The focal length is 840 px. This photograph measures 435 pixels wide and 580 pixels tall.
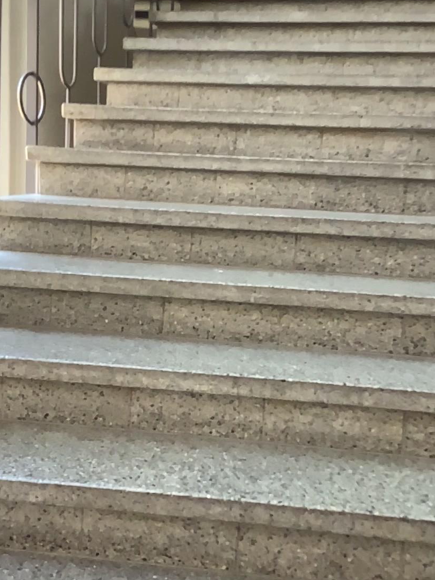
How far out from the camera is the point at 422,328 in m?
2.09

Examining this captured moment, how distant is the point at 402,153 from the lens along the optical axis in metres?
2.72

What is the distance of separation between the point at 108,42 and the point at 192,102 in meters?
0.84

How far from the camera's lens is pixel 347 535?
1.58 meters

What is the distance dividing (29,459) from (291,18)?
270 centimetres

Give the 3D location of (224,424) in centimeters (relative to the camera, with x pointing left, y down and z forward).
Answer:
(-2, 30, 187)

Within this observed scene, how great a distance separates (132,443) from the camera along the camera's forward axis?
184 cm

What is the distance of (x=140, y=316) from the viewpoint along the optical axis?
2213 millimetres

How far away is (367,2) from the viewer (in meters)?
3.86

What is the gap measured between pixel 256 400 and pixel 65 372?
17.4 inches

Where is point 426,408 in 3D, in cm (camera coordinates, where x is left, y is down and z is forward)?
(-45, 25, 180)

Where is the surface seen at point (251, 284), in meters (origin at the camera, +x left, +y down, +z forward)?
(-0.09, -0.01, 2.20)

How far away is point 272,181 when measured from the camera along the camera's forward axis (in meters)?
2.70

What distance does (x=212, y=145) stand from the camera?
292cm

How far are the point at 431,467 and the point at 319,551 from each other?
1.13ft

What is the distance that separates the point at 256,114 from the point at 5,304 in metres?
1.29

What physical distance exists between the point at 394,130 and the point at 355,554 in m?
1.69

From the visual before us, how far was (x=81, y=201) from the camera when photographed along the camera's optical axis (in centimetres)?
252
